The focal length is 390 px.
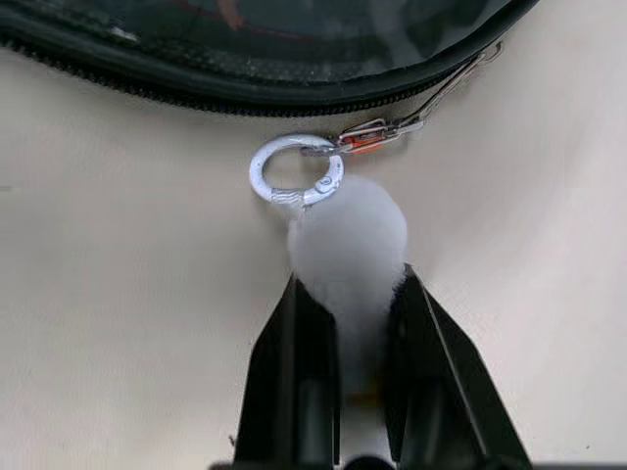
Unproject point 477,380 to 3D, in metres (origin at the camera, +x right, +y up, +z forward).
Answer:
(0.027, -0.024, 0.062)

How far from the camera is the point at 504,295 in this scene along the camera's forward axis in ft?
0.404

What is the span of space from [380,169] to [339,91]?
2.6 cm

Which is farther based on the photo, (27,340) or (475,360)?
(27,340)

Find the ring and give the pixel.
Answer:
(295, 171)

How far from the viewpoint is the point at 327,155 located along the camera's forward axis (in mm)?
91

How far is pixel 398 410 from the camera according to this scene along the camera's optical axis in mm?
67

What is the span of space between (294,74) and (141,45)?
0.028 m

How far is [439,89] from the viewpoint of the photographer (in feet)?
0.317

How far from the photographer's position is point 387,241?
0.252ft

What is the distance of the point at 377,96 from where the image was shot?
86 millimetres

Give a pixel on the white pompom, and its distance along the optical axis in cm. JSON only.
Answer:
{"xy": [348, 246], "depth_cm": 7.5}

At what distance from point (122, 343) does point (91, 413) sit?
0.067 ft

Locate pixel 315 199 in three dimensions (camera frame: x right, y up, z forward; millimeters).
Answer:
(2, 8, 82)

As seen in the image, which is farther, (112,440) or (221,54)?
(112,440)

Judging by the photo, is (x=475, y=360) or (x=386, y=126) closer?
(x=475, y=360)

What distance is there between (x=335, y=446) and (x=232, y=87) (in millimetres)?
66

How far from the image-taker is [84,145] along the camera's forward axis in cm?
8.0

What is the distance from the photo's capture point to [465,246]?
0.375 ft
